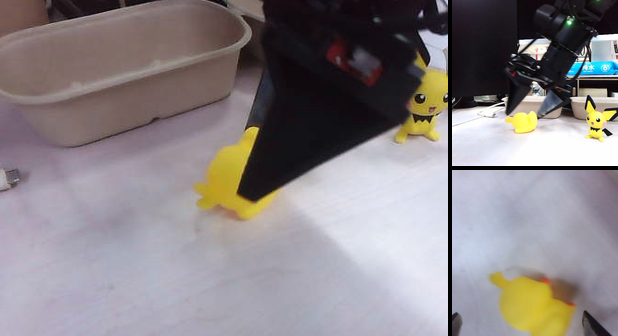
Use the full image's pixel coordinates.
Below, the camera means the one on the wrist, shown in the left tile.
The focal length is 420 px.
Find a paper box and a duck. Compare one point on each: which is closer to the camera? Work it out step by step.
Paper box: pixel (107, 67), depth ≈ 35.0 cm
Duck: pixel (224, 178), depth ≈ 22.9 cm
Depths: 22.9 < 35.0
Closer: duck
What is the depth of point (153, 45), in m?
0.362
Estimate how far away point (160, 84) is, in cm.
28.4
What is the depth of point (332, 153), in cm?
17.7
